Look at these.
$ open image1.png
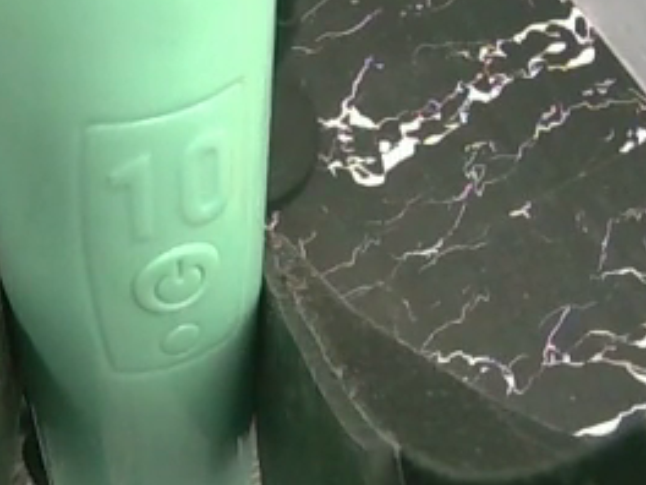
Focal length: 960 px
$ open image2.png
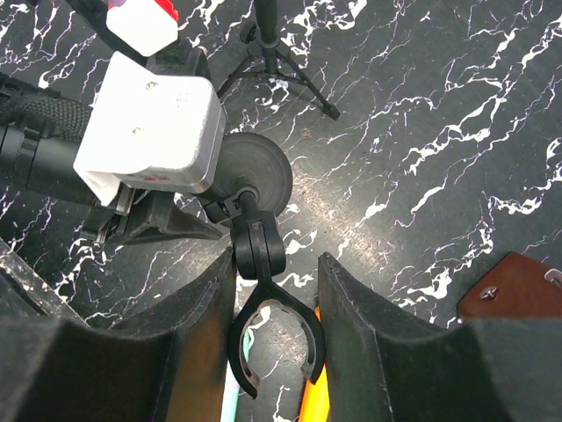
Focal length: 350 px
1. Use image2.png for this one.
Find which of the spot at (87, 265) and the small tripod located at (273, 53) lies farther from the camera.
the spot at (87, 265)
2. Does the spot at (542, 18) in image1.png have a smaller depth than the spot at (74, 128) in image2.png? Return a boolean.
false
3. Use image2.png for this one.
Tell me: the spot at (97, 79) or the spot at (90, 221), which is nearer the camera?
the spot at (90, 221)
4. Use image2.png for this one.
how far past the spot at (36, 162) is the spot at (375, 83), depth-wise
0.250 meters
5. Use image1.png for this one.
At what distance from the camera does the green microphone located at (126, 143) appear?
0.087 meters
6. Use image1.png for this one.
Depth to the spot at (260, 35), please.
0.091 meters
